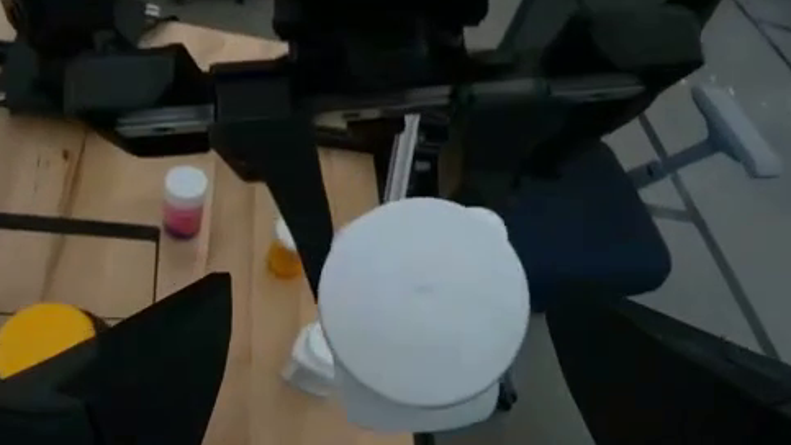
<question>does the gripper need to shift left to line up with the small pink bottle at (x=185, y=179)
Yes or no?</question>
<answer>Yes</answer>
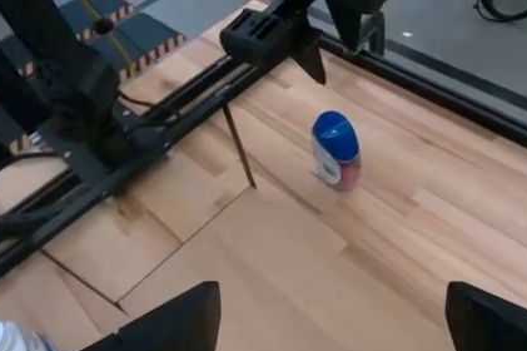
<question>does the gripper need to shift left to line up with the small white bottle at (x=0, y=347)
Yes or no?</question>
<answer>Yes</answer>
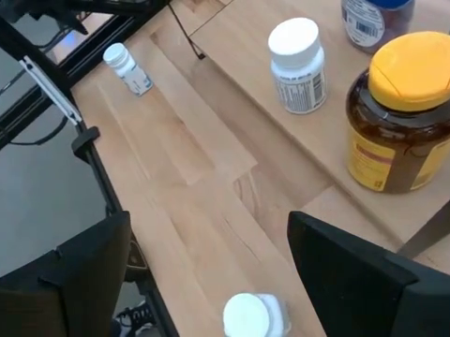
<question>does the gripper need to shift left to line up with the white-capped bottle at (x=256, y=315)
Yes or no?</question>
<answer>No</answer>
